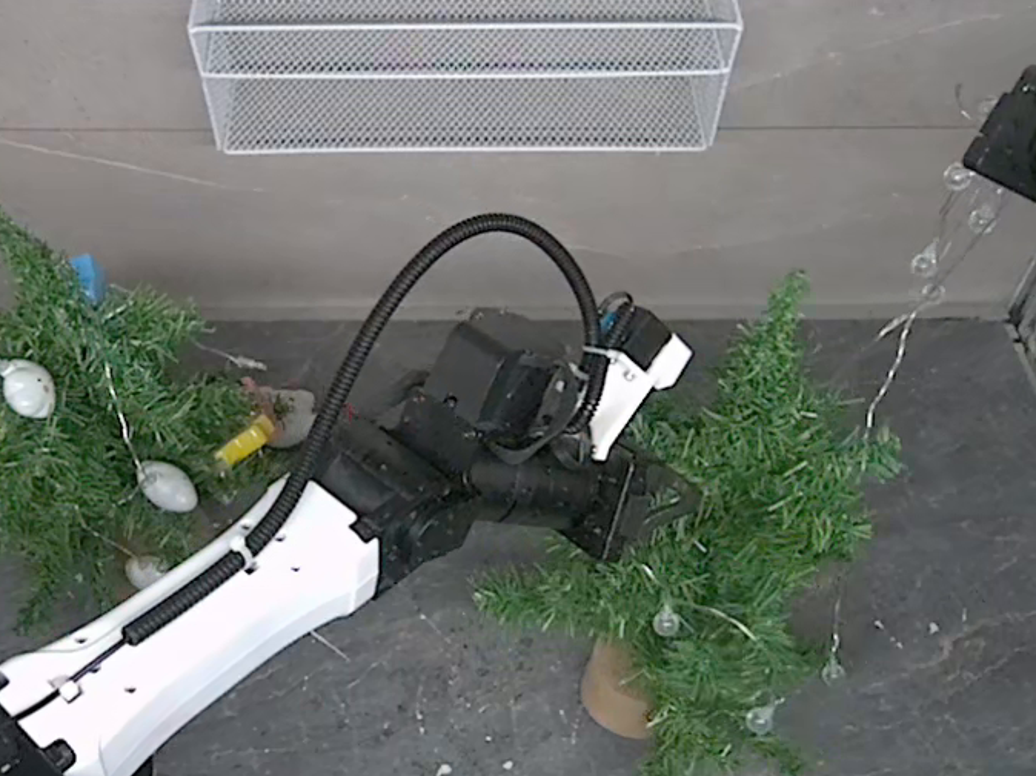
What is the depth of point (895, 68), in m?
1.040
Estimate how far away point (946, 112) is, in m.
1.079
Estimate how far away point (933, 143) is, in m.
1.097
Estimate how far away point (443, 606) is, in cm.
100.7
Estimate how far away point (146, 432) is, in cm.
79.8
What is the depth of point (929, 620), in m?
0.998
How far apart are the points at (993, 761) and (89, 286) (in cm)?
81.1
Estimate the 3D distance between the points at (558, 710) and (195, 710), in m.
0.493
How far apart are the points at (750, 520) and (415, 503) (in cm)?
28.9
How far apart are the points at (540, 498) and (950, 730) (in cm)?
51.1
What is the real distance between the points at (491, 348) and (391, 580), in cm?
13.1
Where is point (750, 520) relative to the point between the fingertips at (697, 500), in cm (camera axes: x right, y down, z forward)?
3.8, 1.4, 0.9
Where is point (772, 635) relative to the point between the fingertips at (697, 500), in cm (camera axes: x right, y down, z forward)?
3.8, 8.1, -4.1
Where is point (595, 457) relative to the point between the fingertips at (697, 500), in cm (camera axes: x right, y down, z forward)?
-7.5, -3.1, -6.5
